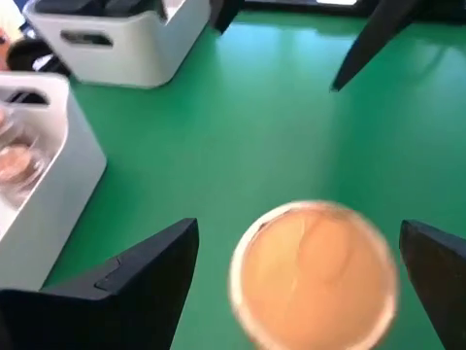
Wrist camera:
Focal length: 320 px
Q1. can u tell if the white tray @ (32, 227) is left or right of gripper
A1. left

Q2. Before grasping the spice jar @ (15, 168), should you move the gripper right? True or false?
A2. false

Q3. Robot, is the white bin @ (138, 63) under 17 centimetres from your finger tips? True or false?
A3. false

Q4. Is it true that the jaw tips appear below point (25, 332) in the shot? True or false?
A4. false

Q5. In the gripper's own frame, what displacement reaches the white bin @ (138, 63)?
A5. left 14.0 centimetres, up 5.7 centimetres, forward 24.8 centimetres

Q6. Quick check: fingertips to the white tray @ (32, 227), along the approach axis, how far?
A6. 8.9 centimetres

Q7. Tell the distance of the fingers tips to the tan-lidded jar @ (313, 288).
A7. 2.0 centimetres

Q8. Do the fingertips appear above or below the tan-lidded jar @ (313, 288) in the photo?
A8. above

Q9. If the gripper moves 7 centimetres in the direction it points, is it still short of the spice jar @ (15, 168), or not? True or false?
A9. true

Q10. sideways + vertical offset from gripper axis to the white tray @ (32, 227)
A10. left 16.6 centimetres, down 4.8 centimetres

